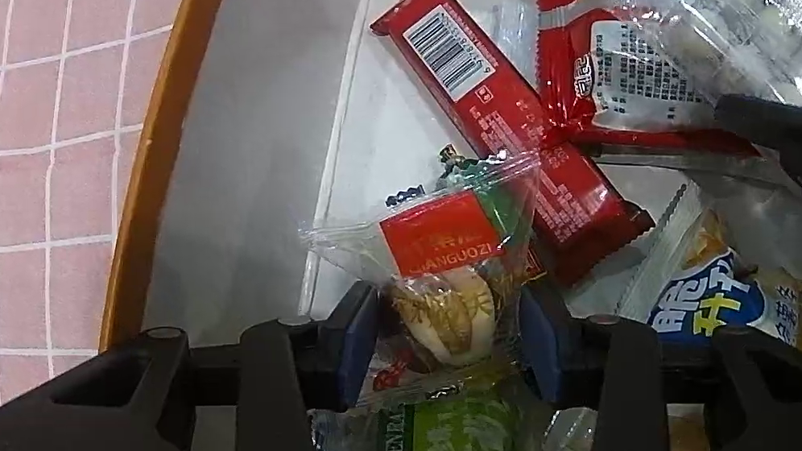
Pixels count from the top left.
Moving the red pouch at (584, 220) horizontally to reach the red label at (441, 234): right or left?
left
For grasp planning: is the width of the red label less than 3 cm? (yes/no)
Yes
